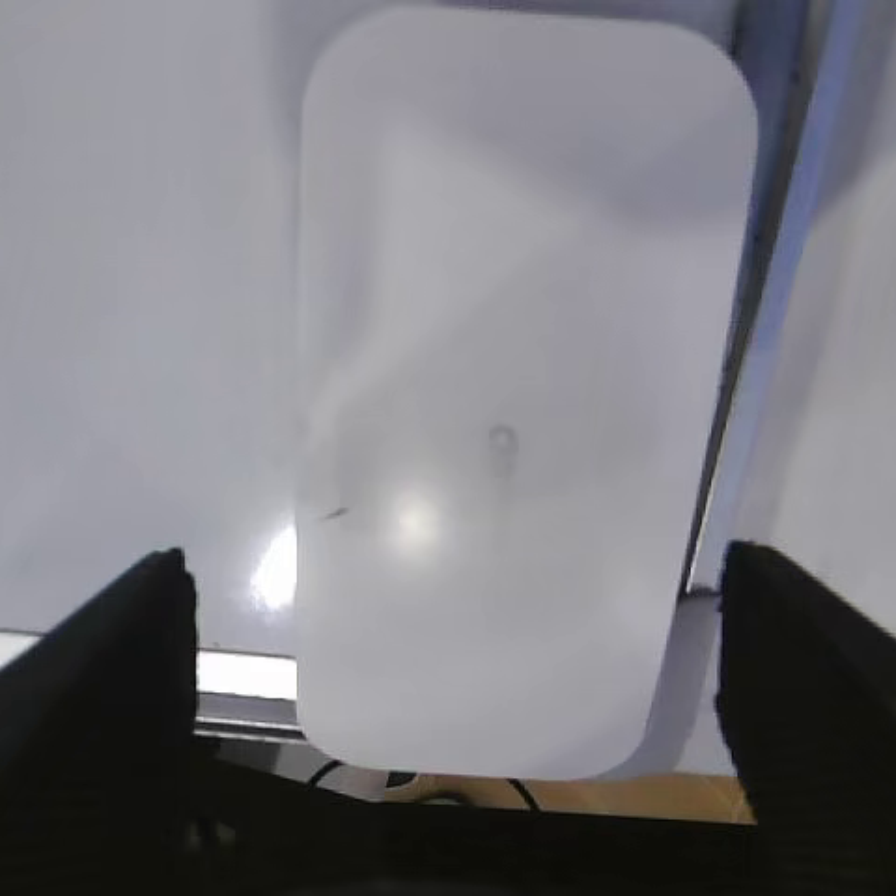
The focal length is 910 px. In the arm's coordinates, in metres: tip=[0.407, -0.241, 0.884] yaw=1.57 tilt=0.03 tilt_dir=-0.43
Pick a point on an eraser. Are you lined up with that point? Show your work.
Eraser: pixel (514, 372)
Spot straight below the gripper: (453, 512)
Error right in the picture ≈ 0.009 m
Error up in the picture ≈ 0.023 m
Picture right, in the arm's axes = (cos(yaw), sin(yaw)) = (cos(1.57), sin(1.57)) = (0.001, 1.000)
Picture up, in the arm's axes = (-sin(yaw), cos(yaw)) = (-1.000, 0.001)
Move = error right × picture right + error up × picture up = 0.009 × (0.001, 1.000) + 0.023 × (-1.000, 0.001) = (-0.023, 0.009) m
New position = tip + move = (0.407, -0.241) + (-0.023, 0.009) = (0.384, -0.232) m
Length of the move = √((-0.023)² + 0.009²) = 0.025 m
Lined up (within 0.02 m)? 0.025 ≥ 0.02, so no
